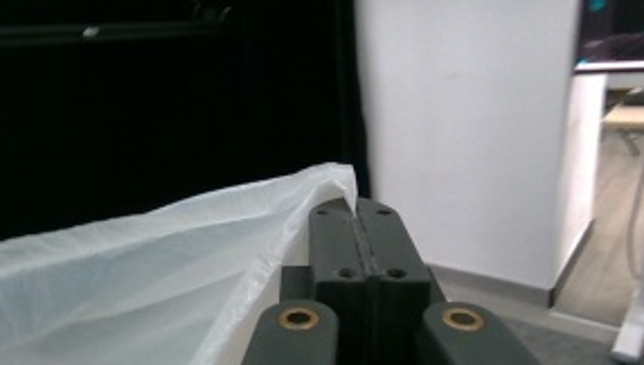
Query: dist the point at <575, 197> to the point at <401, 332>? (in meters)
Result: 2.06
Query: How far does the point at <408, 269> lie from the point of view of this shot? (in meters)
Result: 0.08
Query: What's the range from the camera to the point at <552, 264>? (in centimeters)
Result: 174
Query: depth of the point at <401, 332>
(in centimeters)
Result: 8
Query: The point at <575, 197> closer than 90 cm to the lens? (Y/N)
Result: N
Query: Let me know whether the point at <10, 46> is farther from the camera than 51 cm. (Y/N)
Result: Y
